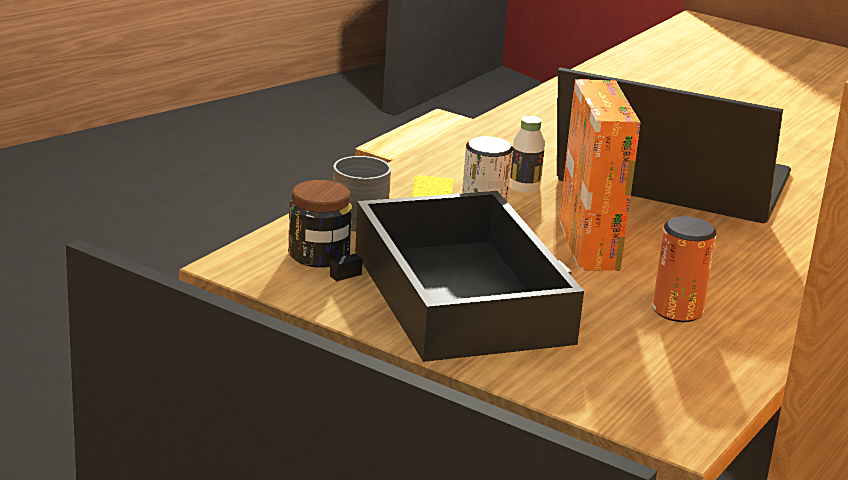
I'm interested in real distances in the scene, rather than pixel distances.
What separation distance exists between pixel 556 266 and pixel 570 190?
0.250 m

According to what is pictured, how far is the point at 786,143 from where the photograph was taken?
2507mm

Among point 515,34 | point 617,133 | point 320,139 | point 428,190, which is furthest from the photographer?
point 515,34

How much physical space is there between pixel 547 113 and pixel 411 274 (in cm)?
81.5

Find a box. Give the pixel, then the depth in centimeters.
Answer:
[598, 174], 197.0 centimeters

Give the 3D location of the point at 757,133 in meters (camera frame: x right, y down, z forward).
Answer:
(0.468, -0.149, 2.105)

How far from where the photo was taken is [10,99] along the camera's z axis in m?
4.447

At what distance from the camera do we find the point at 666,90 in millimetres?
2117

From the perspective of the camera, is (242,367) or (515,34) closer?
(242,367)

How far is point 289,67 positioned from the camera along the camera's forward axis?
5.124 metres

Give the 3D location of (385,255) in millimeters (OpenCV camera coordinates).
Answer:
(-49, 20, 1901)

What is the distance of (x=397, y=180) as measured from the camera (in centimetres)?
226.5

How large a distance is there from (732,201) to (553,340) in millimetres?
506

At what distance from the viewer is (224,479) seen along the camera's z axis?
1761mm

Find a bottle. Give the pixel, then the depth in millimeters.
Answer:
[527, 156], 2230 millimeters

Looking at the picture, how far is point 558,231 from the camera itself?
2138 mm

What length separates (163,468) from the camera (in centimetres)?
181.8

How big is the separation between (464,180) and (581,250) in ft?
0.667
